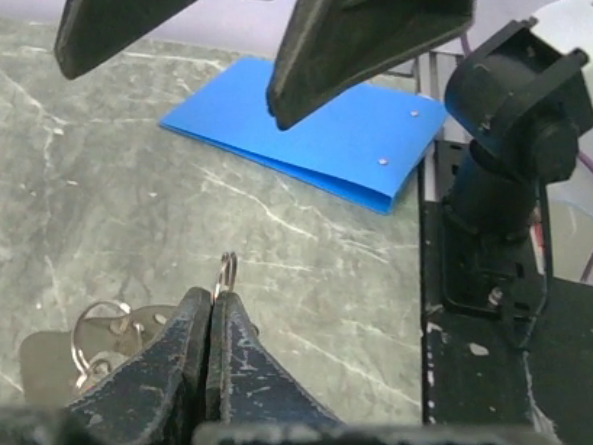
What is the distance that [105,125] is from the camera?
556 millimetres

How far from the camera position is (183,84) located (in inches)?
24.51

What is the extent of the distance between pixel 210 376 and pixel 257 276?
0.350 meters

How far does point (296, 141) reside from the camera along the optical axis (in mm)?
554

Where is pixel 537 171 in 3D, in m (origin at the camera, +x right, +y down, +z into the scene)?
(0.153, -0.032, 0.416)

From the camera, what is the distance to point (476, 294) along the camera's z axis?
443mm

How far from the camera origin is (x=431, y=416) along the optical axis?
377 mm

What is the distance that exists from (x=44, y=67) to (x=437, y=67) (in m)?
0.420

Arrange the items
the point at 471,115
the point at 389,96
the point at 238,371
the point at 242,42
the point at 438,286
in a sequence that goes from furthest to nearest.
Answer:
1. the point at 242,42
2. the point at 389,96
3. the point at 438,286
4. the point at 471,115
5. the point at 238,371

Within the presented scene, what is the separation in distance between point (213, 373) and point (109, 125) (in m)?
0.501

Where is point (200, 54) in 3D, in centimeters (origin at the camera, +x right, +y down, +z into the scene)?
(-10.5, -18.2, 67.4)

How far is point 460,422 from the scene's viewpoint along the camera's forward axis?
14.78 inches

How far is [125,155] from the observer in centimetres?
52.8

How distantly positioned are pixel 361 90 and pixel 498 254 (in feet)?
0.764

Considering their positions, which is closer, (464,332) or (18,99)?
(464,332)

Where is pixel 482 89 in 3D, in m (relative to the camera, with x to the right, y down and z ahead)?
(0.118, -0.086, 0.414)

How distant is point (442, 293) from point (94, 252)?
24.7cm

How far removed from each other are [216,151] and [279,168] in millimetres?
58

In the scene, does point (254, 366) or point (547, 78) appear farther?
point (547, 78)

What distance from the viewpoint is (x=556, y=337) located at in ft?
1.413

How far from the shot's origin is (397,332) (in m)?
0.422

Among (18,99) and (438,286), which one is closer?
(438,286)

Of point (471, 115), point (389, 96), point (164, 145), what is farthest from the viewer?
point (389, 96)
